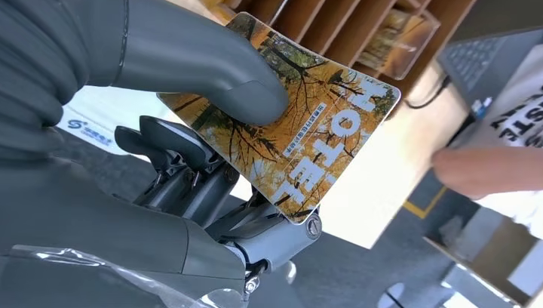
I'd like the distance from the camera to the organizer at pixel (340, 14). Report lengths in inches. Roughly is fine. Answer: 10 inches
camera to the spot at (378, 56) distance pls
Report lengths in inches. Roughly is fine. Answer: 11 inches
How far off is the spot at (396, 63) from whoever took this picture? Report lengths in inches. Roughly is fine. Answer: 10 inches
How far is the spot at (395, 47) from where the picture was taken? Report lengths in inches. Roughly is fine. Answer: 10 inches
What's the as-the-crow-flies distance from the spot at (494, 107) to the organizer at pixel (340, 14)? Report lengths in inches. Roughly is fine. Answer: 21 inches
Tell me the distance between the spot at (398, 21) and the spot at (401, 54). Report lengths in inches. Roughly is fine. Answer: 1 inch
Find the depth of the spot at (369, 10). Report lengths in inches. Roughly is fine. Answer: 10 inches
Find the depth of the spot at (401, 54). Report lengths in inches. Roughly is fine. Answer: 10 inches
